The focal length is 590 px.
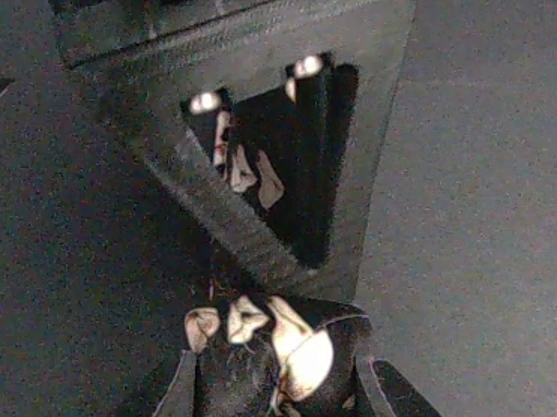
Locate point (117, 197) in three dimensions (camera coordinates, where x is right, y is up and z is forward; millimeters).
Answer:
(-50, 4, 183)

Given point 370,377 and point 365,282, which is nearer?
point 370,377

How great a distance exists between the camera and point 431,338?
16.0 cm

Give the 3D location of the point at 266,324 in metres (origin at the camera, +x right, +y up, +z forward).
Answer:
(-0.002, -0.019, 0.095)

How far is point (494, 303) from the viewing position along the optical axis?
16.3cm

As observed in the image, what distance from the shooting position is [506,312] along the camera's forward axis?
162 millimetres

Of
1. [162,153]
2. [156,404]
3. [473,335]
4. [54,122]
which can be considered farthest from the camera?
[54,122]

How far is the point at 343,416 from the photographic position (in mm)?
90

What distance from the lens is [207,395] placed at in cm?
9.1

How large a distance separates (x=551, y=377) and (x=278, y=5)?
11.9cm

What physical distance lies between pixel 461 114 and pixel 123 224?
0.112m

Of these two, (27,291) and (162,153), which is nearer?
(162,153)

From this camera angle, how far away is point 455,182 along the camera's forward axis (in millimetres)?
180

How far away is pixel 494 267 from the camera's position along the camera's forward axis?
168 mm

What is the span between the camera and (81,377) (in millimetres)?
159

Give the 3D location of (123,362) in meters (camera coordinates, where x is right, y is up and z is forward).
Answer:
(-0.042, -0.042, 0.161)

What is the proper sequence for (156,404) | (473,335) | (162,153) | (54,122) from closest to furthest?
(156,404) → (162,153) → (473,335) → (54,122)

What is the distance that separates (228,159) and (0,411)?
93 mm

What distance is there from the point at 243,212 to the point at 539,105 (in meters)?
0.118

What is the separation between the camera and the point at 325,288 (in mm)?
144

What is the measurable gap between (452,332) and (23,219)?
13.1 cm

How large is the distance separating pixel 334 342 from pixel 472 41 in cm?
14.7

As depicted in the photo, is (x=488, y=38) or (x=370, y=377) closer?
(x=370, y=377)
